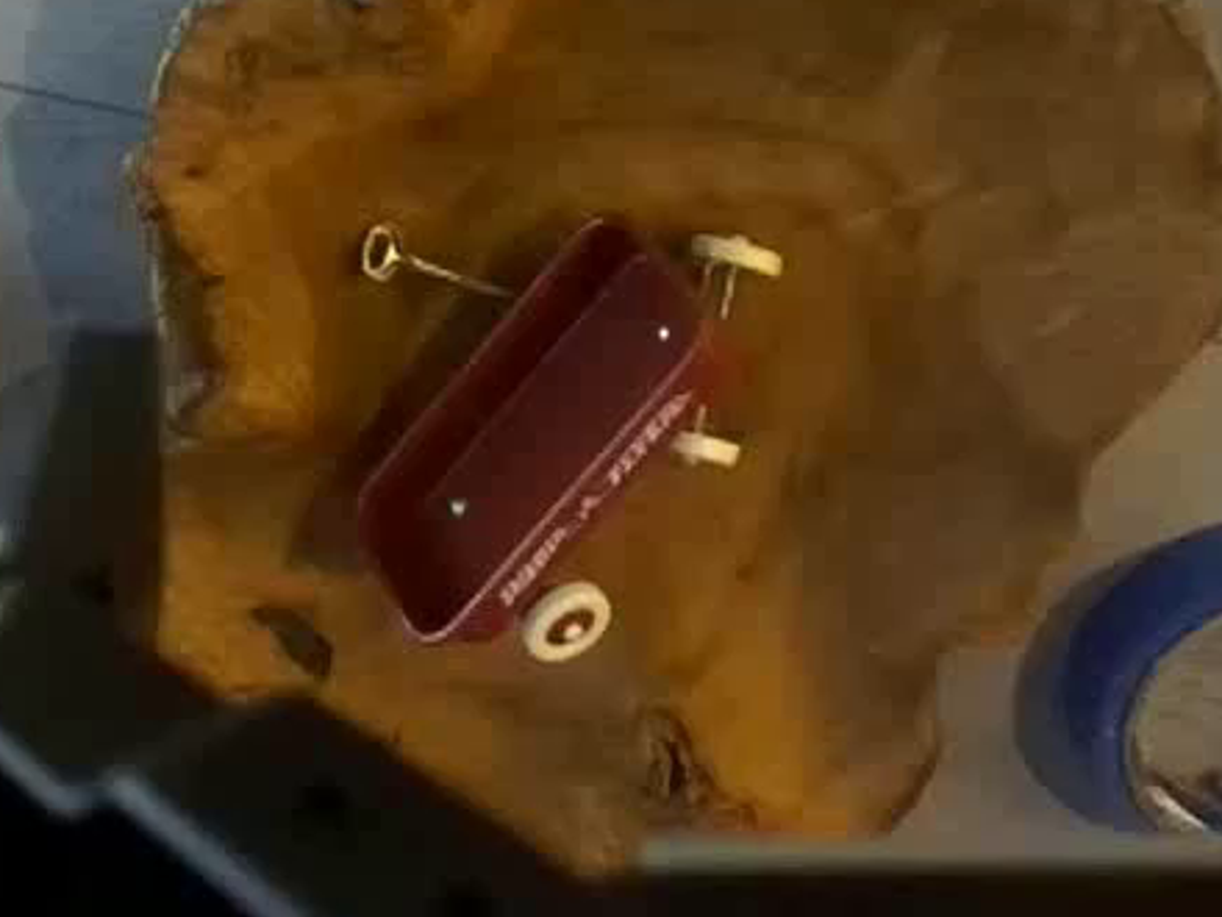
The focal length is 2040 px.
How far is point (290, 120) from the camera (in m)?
0.43
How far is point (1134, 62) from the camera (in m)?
0.42
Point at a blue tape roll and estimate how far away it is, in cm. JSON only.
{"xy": [1184, 584], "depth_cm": 51.7}
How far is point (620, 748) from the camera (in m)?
0.50
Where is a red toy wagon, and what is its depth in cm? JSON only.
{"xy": [567, 404], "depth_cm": 45.4}
